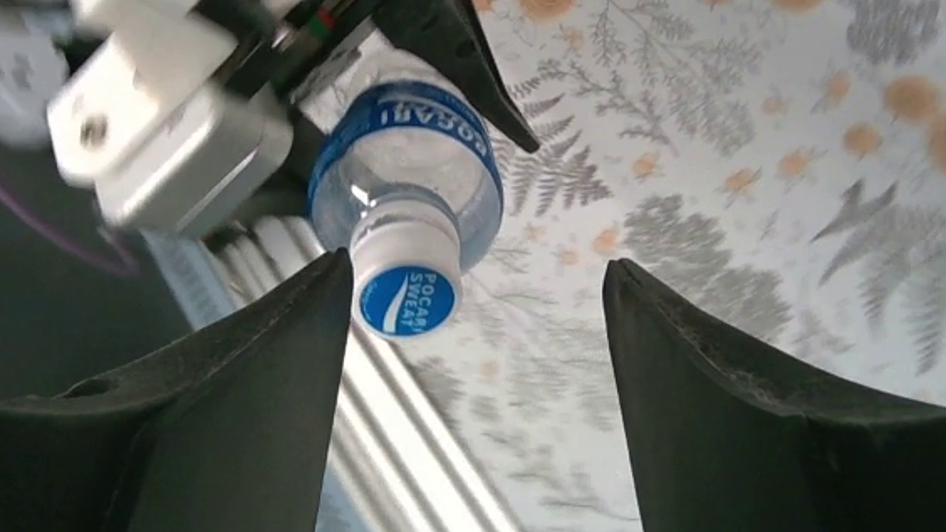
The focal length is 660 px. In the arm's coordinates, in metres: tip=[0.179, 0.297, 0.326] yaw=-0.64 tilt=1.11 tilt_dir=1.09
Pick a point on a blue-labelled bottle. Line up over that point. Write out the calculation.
Blue-labelled bottle: pixel (405, 182)
Going straight down, the gripper lands at: (624, 308)
Error right in the image ≈ -0.034 m
Error up in the image ≈ 0.029 m
Image right, in the arm's axes = (cos(yaw), sin(yaw)) = (cos(-0.64), sin(-0.64)) = (0.802, -0.597)
Image up, in the arm's axes = (-sin(yaw), cos(yaw)) = (0.597, 0.802)
Move = error right · image right + error up · image up = -0.034 · (0.802, -0.597) + 0.029 · (0.597, 0.802) = (-0.010, 0.044) m
Target = tip + move = (0.179, 0.297) + (-0.010, 0.044) = (0.169, 0.341) m
Length of the move = √((-0.010)² + 0.044²) = 0.045 m
Lined up already (within 0.02 m)? 0.045 ≥ 0.02, so no
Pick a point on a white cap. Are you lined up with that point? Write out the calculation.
White cap: pixel (405, 244)
Going straight down, the gripper lands at: (624, 308)
Error right in the image ≈ -0.023 m
Error up in the image ≈ 0.008 m
Image right, in the arm's axes = (cos(yaw), sin(yaw)) = (cos(-0.64), sin(-0.64)) = (0.802, -0.597)
Image up, in the arm's axes = (-sin(yaw), cos(yaw)) = (0.597, 0.802)
Move = error right · image right + error up · image up = -0.023 · (0.802, -0.597) + 0.008 · (0.597, 0.802) = (-0.014, 0.020) m
Target = tip + move = (0.179, 0.297) + (-0.014, 0.020) = (0.165, 0.317) m
Length of the move = √((-0.014)² + 0.020²) = 0.024 m
Lined up (within 0.02 m)? 0.024 ≥ 0.02, so no
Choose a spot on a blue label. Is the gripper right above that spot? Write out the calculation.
Blue label: pixel (405, 302)
Going straight down, the gripper lands at: (624, 308)
Error right in the image ≈ -0.025 m
Error up in the image ≈ -0.007 m
Image right, in the arm's axes = (cos(yaw), sin(yaw)) = (cos(-0.64), sin(-0.64)) = (0.802, -0.597)
Image up, in the arm's axes = (-sin(yaw), cos(yaw)) = (0.597, 0.802)
Move = error right · image right + error up · image up = -0.025 · (0.802, -0.597) + (-0.007) · (0.597, 0.802) = (-0.024, 0.009) m
Target = tip + move = (0.179, 0.297) + (-0.024, 0.009) = (0.155, 0.306) m
Length of the move = √((-0.024)² + 0.009²) = 0.026 m
Lined up (within 0.02 m)? 0.026 ≥ 0.02, so no
